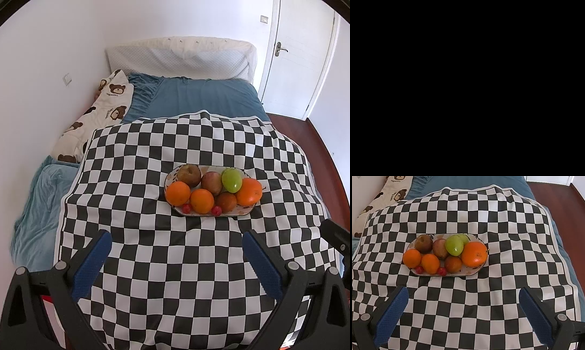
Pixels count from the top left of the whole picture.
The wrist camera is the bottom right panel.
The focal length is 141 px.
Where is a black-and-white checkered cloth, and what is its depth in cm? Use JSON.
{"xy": [464, 321], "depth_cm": 33.7}
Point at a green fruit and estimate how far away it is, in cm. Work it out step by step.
Location: (454, 245)
Opposite edges: (452, 235), (457, 256)
Apparent size = √((457 - 452)² + (256 - 235)²) = 22 px
Actual size ≈ 6.3 cm
Distance from the camera = focal length × actual size / apparent size = 141 × 6.3 / 22 = 40.4 cm
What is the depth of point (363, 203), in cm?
107.0
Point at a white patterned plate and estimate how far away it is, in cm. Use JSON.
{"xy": [471, 272], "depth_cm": 43.3}
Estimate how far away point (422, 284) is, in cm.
41.2
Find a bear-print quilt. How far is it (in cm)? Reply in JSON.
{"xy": [391, 189], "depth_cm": 120.2}
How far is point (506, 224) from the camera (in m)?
0.489
